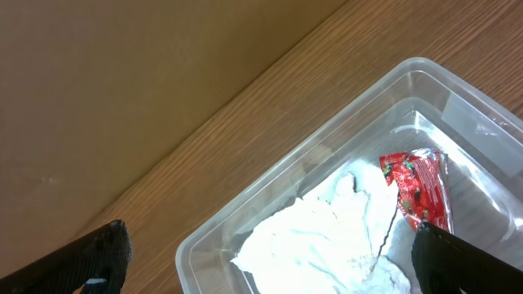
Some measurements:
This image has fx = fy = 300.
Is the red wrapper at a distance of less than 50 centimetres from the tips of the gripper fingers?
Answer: Yes.
